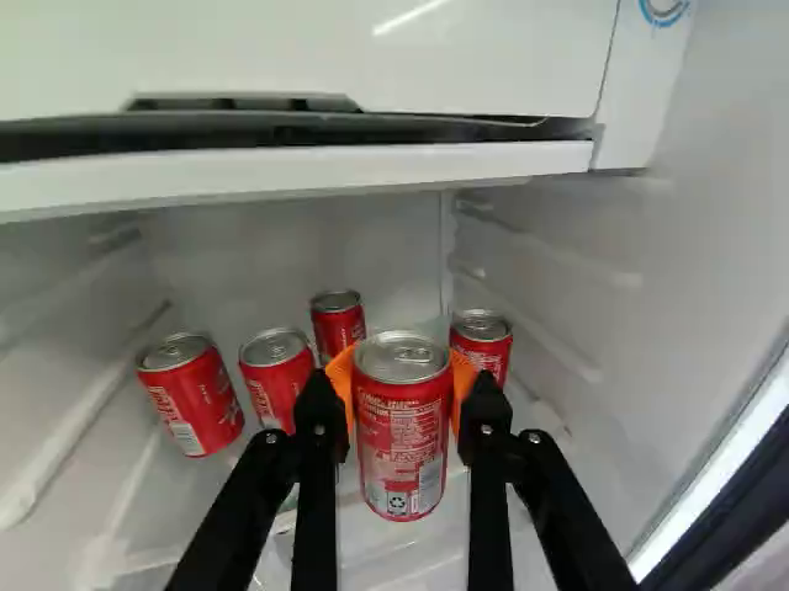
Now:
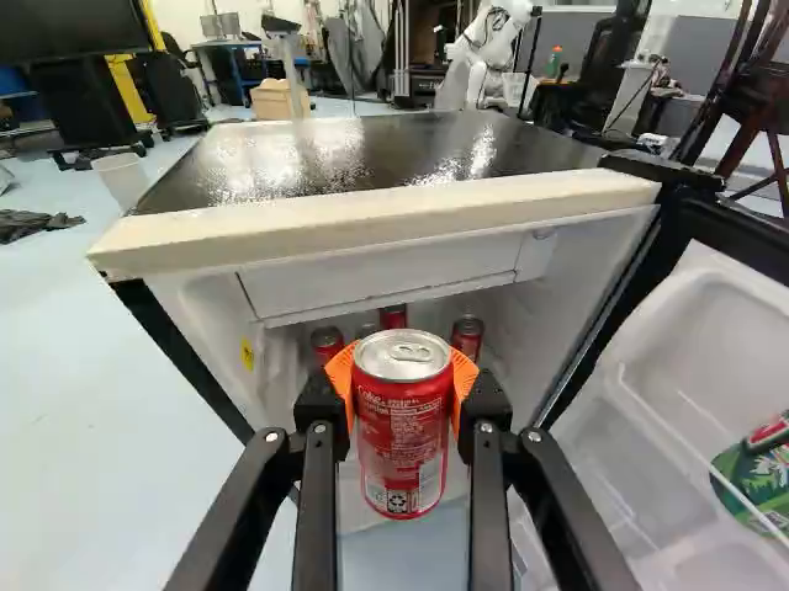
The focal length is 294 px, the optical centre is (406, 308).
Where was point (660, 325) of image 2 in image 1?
out of view
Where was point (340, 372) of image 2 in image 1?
moved
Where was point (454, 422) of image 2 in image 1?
on the gripper
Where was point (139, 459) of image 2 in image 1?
out of view
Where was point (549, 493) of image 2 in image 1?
on the gripper
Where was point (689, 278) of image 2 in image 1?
out of view
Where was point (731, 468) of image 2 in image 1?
out of view
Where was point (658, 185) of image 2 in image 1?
out of view
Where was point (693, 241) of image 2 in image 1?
out of view
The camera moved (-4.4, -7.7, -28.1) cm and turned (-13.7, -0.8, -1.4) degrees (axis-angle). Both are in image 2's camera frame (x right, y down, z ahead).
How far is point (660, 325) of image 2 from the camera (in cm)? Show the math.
Match in image 1: out of view, so can't triangulate
Depth by eye ~ 26.2 cm
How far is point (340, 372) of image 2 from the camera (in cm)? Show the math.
Match in image 1: it moved, so can't triangulate
Depth by eye ~ 15.6 cm
